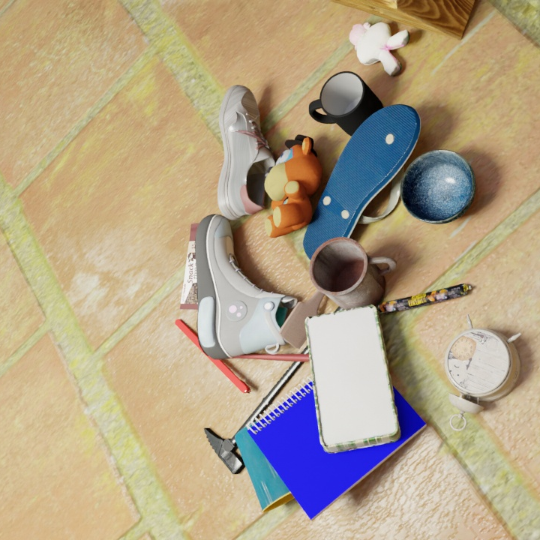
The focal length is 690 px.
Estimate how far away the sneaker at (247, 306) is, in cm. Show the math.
Edge pixels: (221, 215), (221, 359)
Real span across the view ≈ 23.8 cm
Span in pixels = 359 − 215 = 144 px
Depth = focal length × real span / span in pixels = 690 × 23.8 / 144 = 114.0 cm
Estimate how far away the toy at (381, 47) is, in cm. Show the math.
Edge pixels: (349, 39), (409, 39)
Real span across the view ≈ 10.1 cm
Span in pixels = 409 − 349 = 60 px
Depth = focal length × real span / span in pixels = 690 × 10.1 / 60 = 116.2 cm
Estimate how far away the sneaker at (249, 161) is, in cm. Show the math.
Edge pixels: (242, 85), (239, 217)
Real span across the view ≈ 22.7 cm
Span in pixels = √((242 − 239)² + (217 − 85)²) = 132 px
Depth = focal length × real span / span in pixels = 690 × 22.7 / 132 = 118.7 cm
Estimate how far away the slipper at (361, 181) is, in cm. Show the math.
Edge pixels: (387, 106), (310, 258)
Real span across the view ≈ 27.3 cm
Span in pixels = √((387 − 310)² + (258 − 106)²) = 170 px
Depth = focal length × real span / span in pixels = 690 × 27.3 / 170 = 110.8 cm
